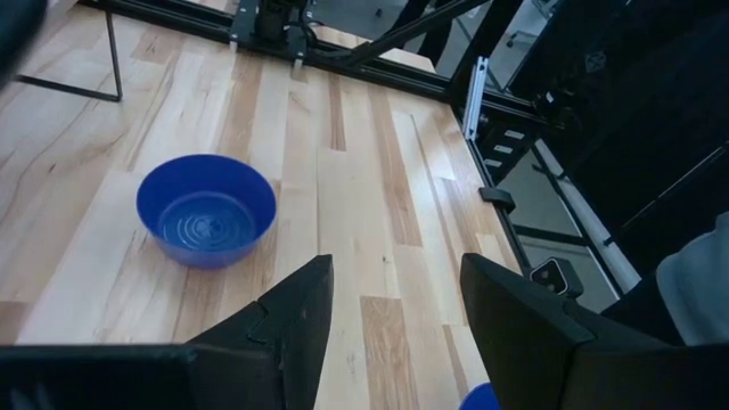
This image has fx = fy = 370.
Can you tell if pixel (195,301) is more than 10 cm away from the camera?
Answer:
yep
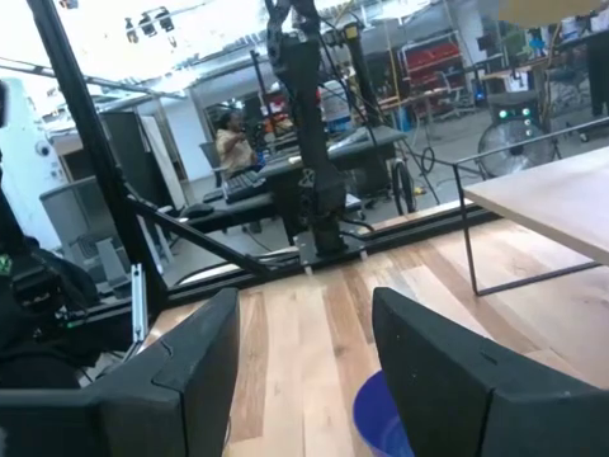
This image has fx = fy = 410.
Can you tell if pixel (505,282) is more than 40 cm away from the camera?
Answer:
yep
